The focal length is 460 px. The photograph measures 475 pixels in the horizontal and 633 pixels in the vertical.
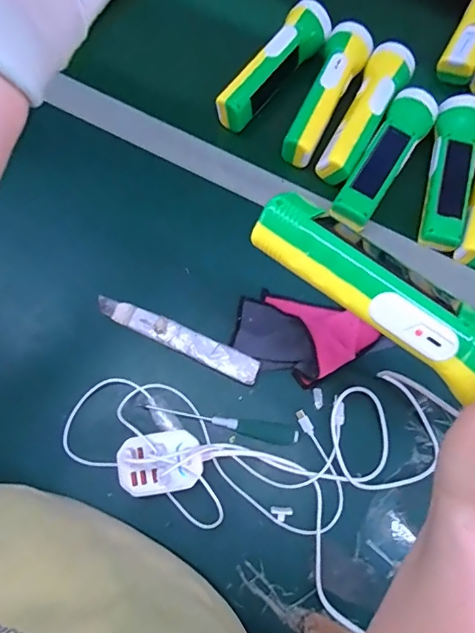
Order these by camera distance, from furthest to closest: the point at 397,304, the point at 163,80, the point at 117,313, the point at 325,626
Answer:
1. the point at 163,80
2. the point at 117,313
3. the point at 325,626
4. the point at 397,304

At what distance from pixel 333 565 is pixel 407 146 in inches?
17.22

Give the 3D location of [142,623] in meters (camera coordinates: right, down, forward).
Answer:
(-0.057, 0.182, 0.264)

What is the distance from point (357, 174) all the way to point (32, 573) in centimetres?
45.4

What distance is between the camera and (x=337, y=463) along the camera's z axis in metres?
0.431

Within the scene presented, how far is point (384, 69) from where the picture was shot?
0.535 meters

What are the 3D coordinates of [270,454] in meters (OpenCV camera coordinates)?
(0.032, 0.132, 0.433)

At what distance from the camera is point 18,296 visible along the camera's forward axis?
0.464 meters

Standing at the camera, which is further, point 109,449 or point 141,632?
point 109,449

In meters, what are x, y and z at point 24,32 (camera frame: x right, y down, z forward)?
(-0.124, -0.164, 0.284)

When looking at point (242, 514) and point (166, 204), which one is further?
point (166, 204)

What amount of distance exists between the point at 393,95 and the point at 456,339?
40.4cm

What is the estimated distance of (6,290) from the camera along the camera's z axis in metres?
0.460

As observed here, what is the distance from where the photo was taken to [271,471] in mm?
429

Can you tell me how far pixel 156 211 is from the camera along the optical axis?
0.503 metres

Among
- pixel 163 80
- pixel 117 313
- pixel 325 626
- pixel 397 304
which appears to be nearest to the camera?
pixel 397 304

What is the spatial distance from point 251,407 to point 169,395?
0.082m

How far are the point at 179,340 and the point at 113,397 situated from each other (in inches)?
3.34

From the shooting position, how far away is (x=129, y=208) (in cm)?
49.2

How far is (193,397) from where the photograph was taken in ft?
1.506

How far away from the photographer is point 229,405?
1.486 feet

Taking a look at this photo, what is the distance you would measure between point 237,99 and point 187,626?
496 mm

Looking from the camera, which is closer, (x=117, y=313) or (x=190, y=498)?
(x=190, y=498)
